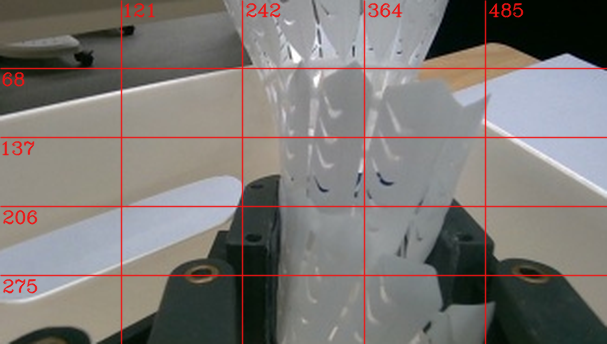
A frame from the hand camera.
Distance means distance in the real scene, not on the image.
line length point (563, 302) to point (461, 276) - 0.018 metres
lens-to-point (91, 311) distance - 0.137 metres
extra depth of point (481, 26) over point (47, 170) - 1.266 metres
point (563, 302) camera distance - 0.062 metres
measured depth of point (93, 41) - 1.773 metres
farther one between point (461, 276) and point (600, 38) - Point (600, 38)
